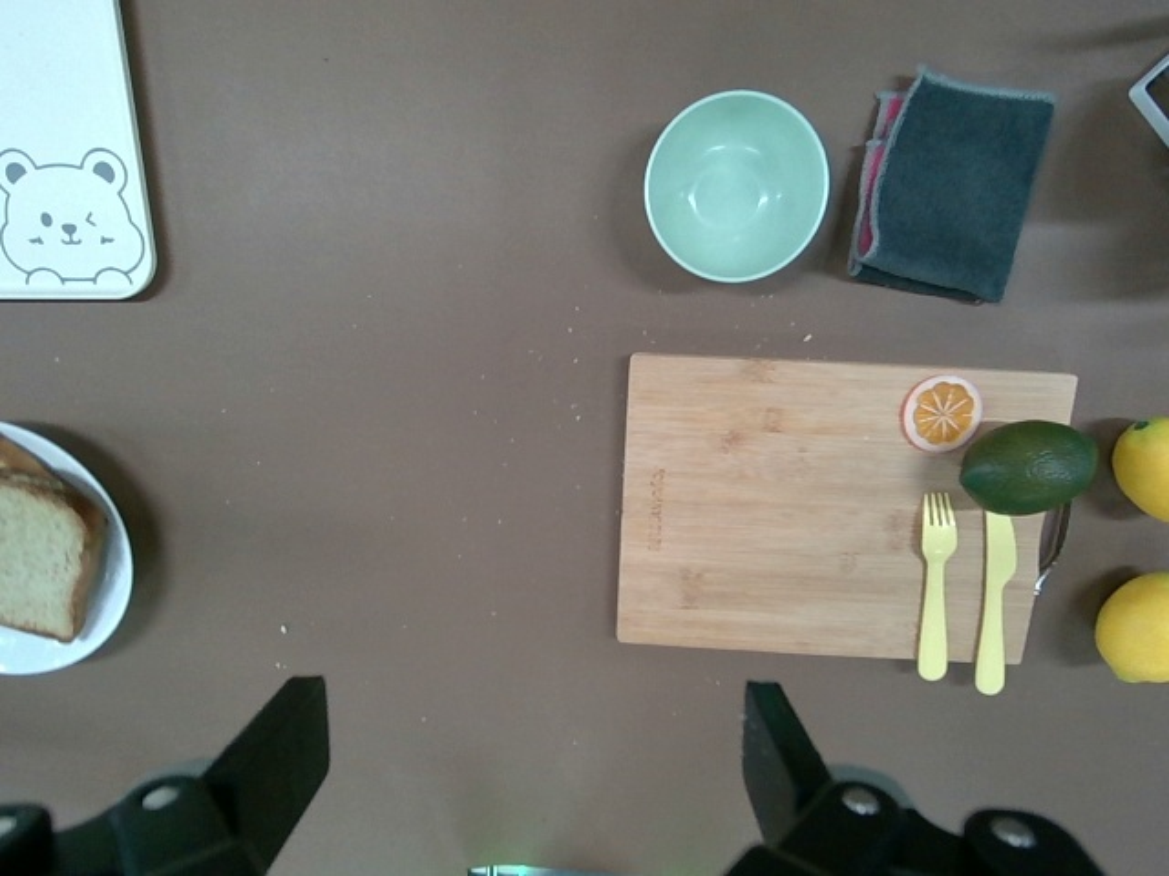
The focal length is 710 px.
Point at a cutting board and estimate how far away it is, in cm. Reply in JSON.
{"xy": [777, 482], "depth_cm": 54.1}
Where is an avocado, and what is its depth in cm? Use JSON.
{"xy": [1029, 466], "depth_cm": 47.1}
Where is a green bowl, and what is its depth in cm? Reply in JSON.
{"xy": [737, 174], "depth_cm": 49.1}
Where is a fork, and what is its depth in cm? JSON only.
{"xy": [939, 530], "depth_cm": 53.0}
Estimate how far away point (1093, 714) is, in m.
0.58
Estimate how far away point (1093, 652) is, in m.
0.57
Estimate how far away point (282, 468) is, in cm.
58.1
